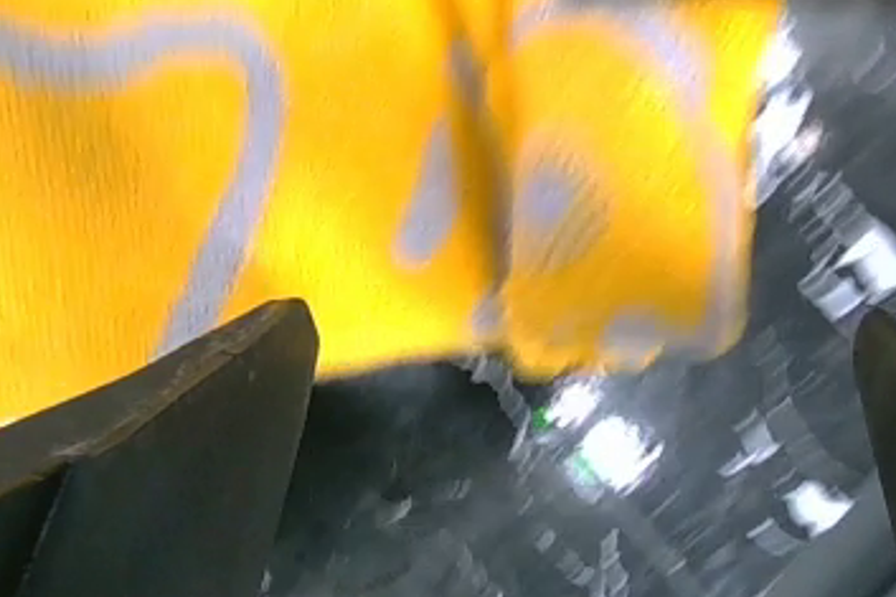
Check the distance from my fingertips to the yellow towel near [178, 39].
approx. 3.3 in
